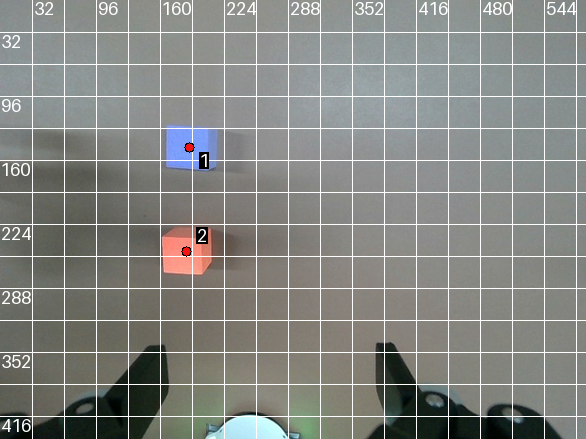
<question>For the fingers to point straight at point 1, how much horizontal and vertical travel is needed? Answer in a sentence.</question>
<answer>Lining the jaws up with point 1 requires a translation of 5.3 inches left and 4.9 inches up.</answer>
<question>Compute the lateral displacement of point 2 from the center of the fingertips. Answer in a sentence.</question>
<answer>The side offset from the fingertips to point 2 works out to 6.0 inches left.</answer>
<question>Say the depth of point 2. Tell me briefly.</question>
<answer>In camera coordinates, point 2 has a depth of 21.4 inches.</answer>
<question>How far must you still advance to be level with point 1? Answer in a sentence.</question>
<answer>To be level with point 1, the gripper must still advance 14.1 inches.</answer>
